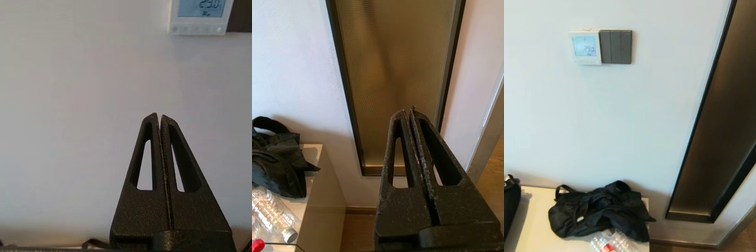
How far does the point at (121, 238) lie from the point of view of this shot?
6.5 cm

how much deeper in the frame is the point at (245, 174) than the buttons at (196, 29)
23.1 cm

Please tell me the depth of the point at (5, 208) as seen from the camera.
61.8 cm

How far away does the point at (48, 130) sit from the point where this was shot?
46.8 cm

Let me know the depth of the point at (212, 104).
44.4 cm

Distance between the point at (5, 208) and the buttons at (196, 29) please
62.5 cm

